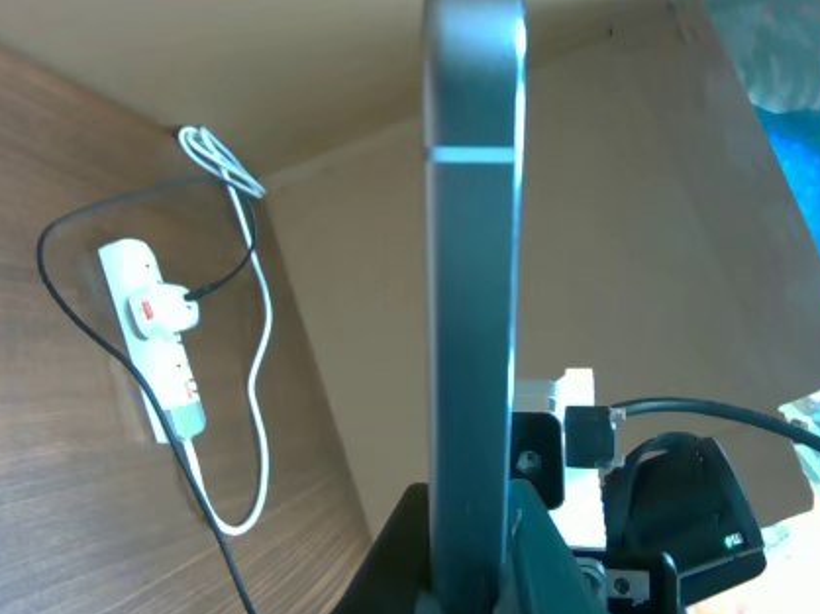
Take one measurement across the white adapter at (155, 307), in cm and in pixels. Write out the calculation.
Actual span ~ 20.2 cm
Endpoints: (135, 239), (193, 434)
Span in pixels = sqrt((193 - 135)**2 + (434 - 239)**2) = 203 px
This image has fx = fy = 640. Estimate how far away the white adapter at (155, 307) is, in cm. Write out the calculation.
Depth = focal length * actual span / span in pixels = 640 * 20.2 / 203 = 63.7 cm
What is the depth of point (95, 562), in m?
0.48
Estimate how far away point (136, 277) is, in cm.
61.2
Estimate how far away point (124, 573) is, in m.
0.51
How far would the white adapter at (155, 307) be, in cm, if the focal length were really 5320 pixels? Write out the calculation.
Depth = focal length * actual span / span in pixels = 5320 * 20.2 / 203 = 529.4 cm
